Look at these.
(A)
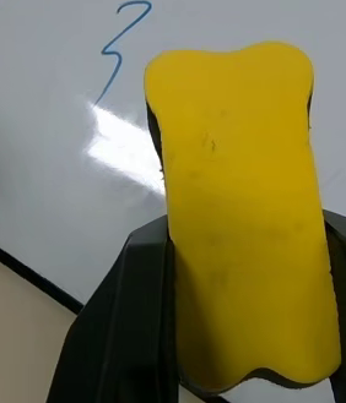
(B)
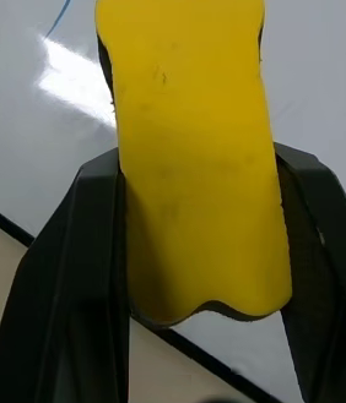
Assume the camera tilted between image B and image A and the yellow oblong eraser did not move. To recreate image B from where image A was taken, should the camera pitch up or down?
Down.
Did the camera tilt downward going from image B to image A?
No.
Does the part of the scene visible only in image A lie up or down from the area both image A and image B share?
Up.
